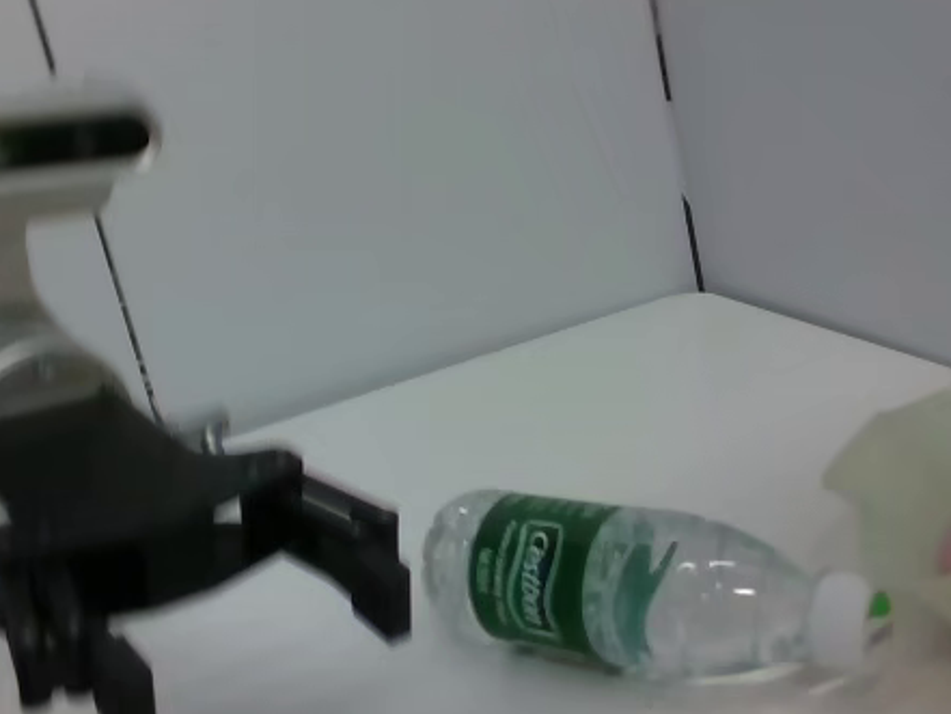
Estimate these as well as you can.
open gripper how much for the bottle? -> 2.4 inches
